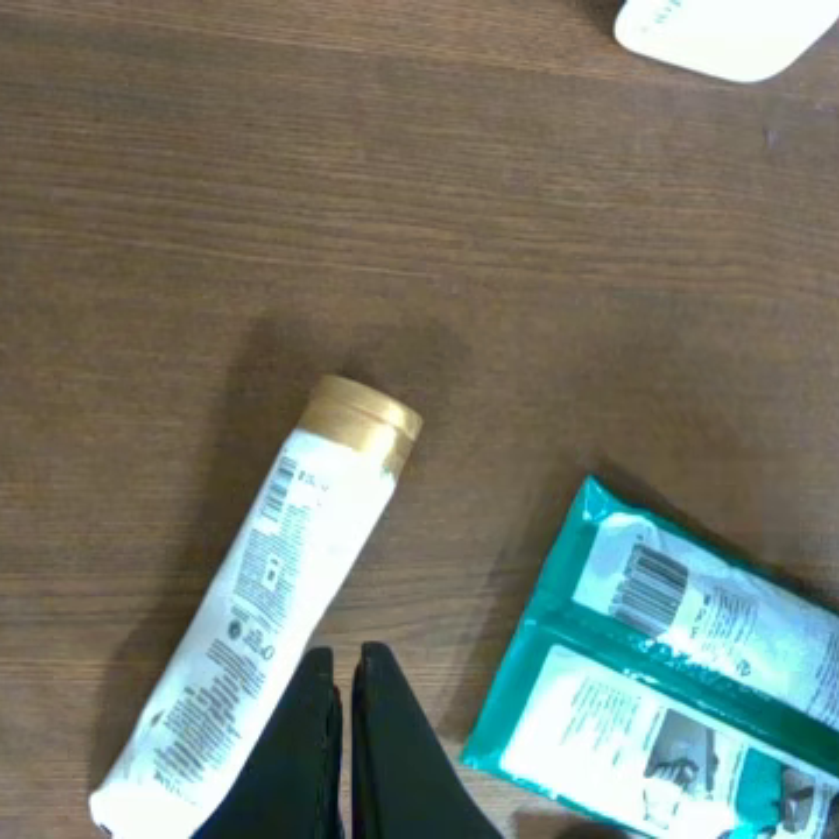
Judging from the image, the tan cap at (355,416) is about 0.04 m long.
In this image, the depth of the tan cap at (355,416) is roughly 0.30 m.
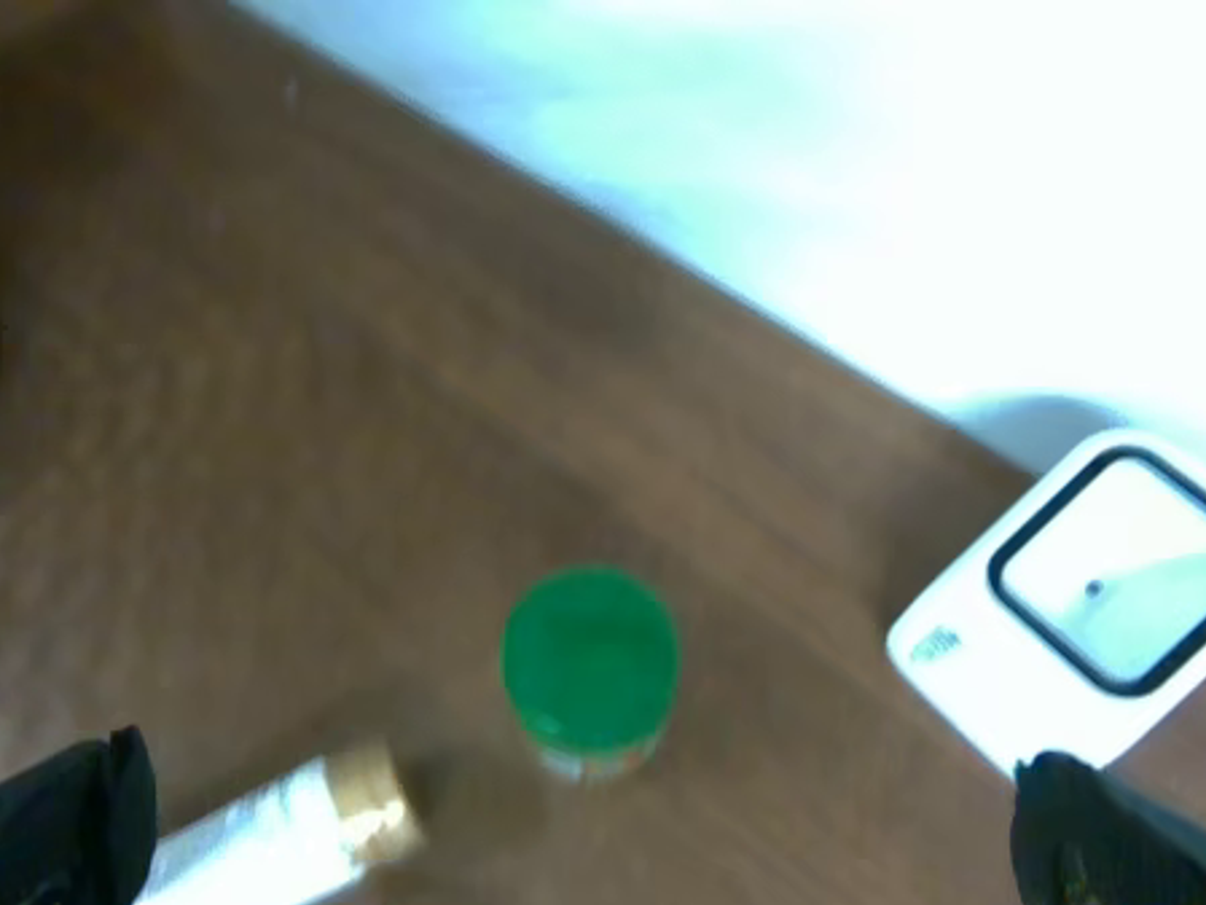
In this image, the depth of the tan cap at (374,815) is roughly 0.33 m.
